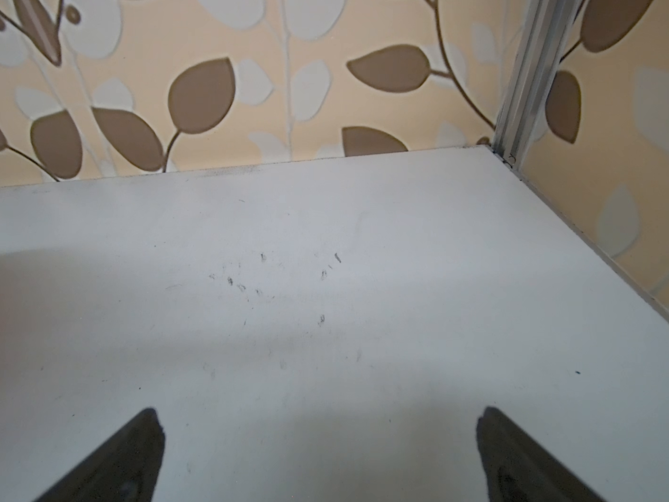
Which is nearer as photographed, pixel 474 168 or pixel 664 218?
pixel 664 218

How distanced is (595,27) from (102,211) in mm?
591

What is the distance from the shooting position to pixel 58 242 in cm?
33.0

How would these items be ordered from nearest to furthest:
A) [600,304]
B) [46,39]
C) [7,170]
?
[600,304]
[46,39]
[7,170]

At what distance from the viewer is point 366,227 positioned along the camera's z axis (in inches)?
12.90

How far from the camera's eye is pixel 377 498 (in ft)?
0.537

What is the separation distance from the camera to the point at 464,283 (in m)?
0.268

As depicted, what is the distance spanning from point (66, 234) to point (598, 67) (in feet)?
1.984

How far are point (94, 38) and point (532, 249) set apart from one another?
0.526 m

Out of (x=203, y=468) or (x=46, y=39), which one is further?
(x=46, y=39)

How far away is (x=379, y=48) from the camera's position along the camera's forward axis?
1.315ft

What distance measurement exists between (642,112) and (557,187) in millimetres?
118

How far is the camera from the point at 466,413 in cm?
19.3

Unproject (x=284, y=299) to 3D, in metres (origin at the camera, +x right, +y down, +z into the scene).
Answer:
(-0.042, 0.037, 0.260)

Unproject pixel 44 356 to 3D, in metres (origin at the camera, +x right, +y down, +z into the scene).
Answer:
(-0.216, 0.073, 0.227)

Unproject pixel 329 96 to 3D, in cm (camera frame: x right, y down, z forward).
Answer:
(-0.7, -19.7, 43.0)

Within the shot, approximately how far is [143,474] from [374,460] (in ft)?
0.417

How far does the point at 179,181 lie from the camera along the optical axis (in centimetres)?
41.5

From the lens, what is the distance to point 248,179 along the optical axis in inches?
16.18

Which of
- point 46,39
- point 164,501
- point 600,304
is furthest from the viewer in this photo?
point 46,39

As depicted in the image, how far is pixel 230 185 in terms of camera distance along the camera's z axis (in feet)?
1.326

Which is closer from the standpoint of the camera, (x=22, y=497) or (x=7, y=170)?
(x=22, y=497)

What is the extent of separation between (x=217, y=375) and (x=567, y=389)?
0.221 m
